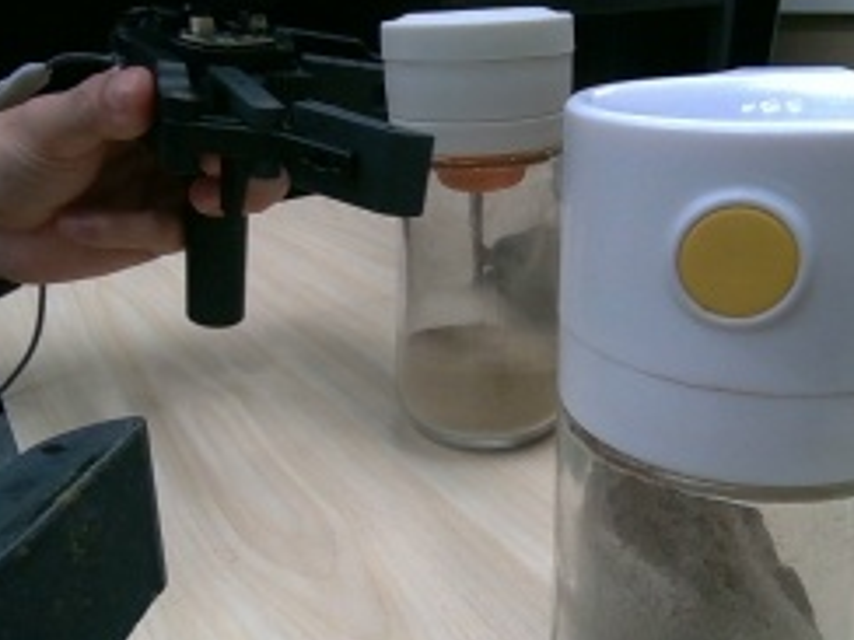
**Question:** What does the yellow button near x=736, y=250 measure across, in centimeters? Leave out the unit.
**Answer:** 1.5

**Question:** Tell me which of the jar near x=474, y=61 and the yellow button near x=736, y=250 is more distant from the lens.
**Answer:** jar

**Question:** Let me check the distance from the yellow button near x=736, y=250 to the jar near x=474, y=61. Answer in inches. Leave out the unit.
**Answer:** 5.8

